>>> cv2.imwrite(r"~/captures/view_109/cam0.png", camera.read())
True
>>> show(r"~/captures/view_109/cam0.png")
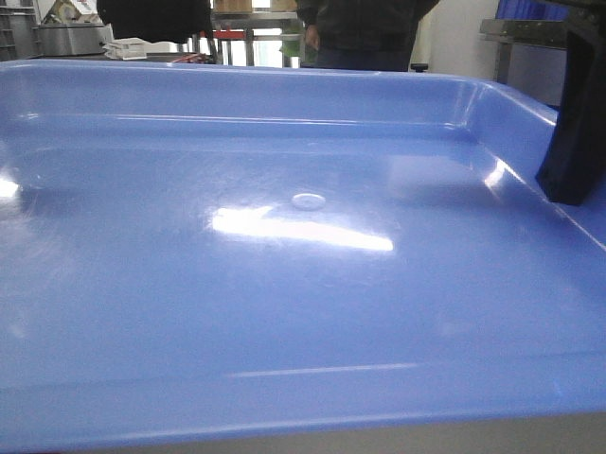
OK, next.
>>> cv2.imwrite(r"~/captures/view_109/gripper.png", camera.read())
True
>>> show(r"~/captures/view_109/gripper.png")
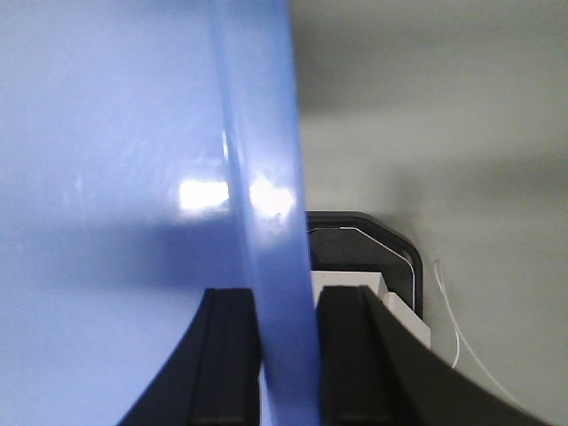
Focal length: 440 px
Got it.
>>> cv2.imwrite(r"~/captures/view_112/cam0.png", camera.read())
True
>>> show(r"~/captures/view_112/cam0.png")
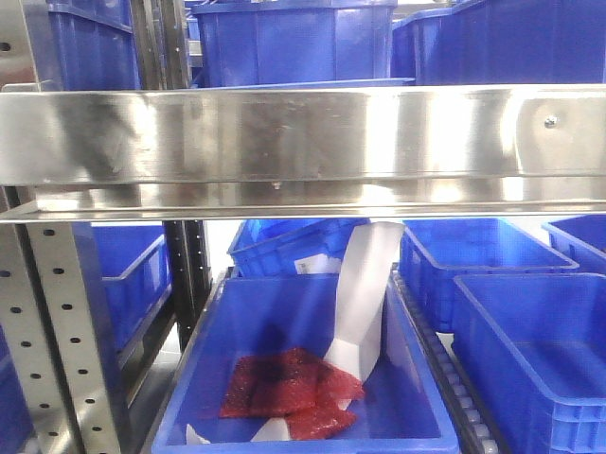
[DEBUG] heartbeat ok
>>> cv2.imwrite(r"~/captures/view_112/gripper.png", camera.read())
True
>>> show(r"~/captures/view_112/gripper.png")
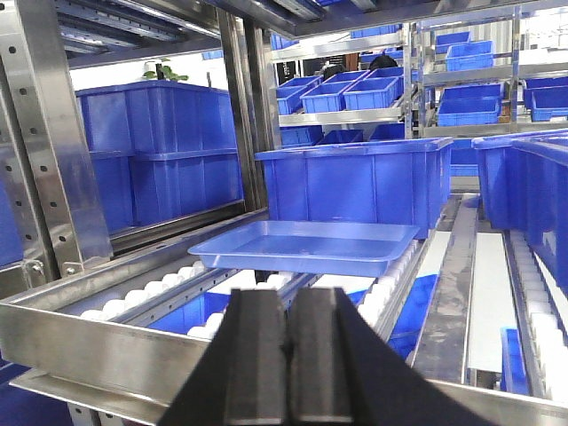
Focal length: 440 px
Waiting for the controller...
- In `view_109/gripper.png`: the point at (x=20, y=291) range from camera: 0.148 meters
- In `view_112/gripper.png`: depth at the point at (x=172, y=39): 1.233 meters
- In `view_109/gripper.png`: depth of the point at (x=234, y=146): 0.101 meters
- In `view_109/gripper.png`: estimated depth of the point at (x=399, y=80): 0.916 meters
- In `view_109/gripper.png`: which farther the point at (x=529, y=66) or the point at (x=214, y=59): the point at (x=529, y=66)
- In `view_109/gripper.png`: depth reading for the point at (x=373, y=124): 0.943 meters
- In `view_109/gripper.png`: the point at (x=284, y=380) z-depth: 0.098 meters
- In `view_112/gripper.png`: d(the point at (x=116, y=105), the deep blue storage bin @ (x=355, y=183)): 0.590 meters
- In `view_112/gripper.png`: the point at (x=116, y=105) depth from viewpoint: 0.993 meters
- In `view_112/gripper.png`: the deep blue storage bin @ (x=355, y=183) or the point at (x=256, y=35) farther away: the point at (x=256, y=35)
